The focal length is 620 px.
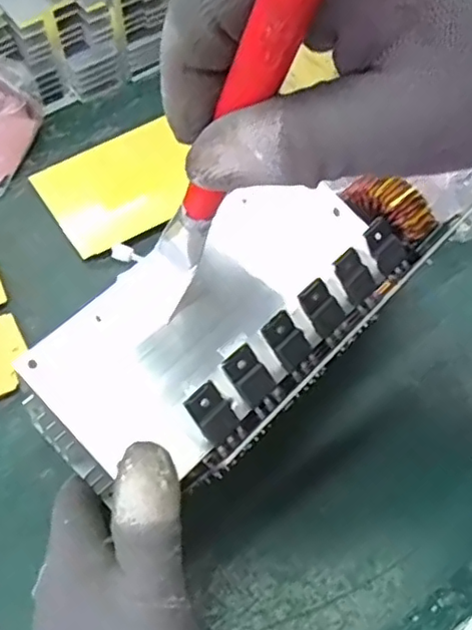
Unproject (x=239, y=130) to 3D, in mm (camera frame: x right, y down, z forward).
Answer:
(1, -48, 163)

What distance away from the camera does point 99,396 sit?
24.8 cm

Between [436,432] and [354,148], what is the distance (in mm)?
261

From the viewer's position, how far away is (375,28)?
14.6 cm

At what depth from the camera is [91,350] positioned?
0.830ft

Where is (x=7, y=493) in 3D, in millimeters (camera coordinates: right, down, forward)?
(-132, 102, 348)

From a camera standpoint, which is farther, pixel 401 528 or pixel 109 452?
pixel 401 528

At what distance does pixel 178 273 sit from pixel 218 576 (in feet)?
0.550

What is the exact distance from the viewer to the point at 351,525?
343 mm

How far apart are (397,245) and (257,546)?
174 mm

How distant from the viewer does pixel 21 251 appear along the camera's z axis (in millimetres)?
442

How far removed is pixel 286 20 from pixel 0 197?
0.393m

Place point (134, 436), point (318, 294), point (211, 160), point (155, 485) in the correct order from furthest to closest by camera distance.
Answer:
point (318, 294) > point (134, 436) > point (155, 485) > point (211, 160)

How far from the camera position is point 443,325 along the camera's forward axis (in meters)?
0.413

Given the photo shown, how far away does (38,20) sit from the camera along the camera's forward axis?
18.94 inches

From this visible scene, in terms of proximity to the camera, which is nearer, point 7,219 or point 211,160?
point 211,160

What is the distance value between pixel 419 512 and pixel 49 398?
22.0 centimetres

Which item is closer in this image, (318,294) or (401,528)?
(318,294)

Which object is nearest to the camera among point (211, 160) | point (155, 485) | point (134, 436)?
point (211, 160)

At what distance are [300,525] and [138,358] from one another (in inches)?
5.90

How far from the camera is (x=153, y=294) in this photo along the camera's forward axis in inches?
10.38

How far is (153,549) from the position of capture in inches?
8.71

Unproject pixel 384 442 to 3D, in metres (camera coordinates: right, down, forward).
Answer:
(0.087, 0.076, 0.373)
